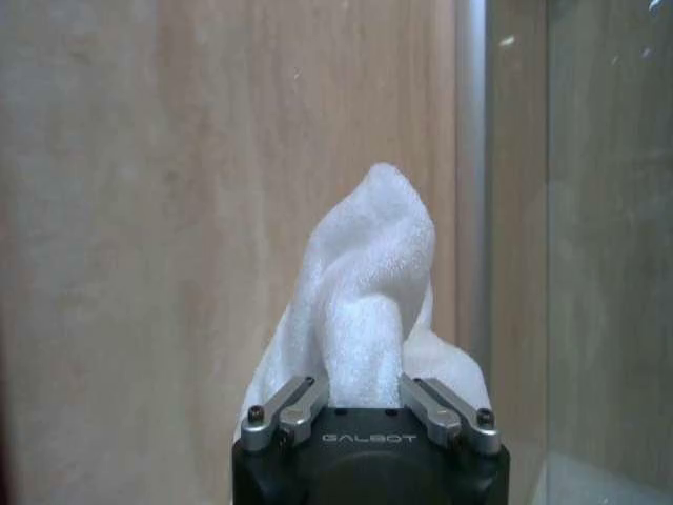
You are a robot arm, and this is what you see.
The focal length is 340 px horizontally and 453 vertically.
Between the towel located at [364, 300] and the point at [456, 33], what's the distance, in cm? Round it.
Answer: 40 cm.
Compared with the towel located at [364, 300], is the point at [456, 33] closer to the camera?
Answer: No.
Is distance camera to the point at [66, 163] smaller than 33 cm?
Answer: Yes.
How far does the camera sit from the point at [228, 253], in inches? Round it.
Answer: 8 in.
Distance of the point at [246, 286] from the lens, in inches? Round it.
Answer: 8 in.
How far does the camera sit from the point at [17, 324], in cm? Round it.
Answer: 13 cm.
